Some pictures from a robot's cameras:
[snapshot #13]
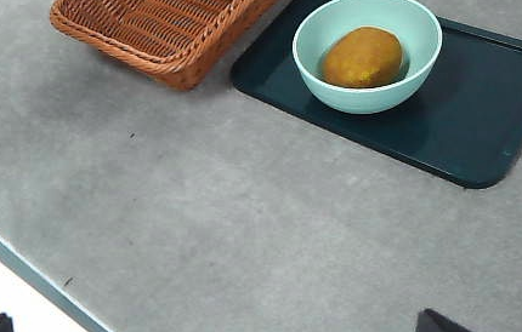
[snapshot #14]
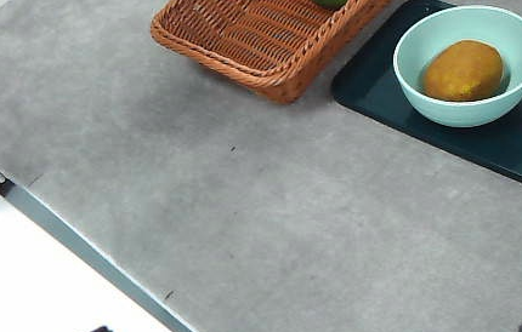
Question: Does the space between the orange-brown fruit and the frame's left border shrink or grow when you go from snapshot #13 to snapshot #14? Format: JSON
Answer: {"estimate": "grow"}

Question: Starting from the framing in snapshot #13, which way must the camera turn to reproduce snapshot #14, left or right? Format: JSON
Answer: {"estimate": "left"}

